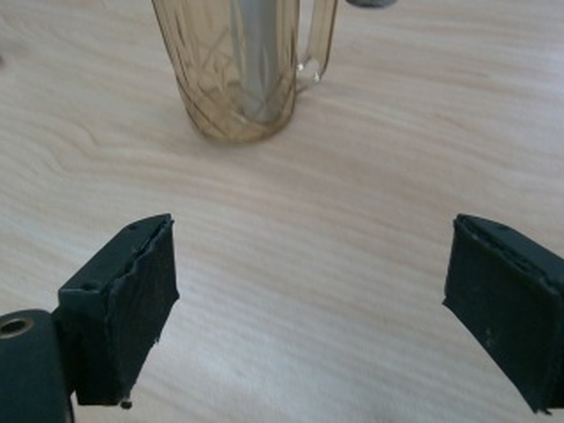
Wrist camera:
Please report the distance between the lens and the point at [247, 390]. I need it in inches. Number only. 5.8
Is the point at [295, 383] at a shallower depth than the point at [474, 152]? Yes.
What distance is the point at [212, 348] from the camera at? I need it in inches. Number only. 6.3
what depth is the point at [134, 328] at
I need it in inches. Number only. 2.9
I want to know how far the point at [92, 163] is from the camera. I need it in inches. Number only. 9.1
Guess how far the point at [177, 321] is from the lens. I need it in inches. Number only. 6.6
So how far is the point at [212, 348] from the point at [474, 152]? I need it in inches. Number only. 7.1
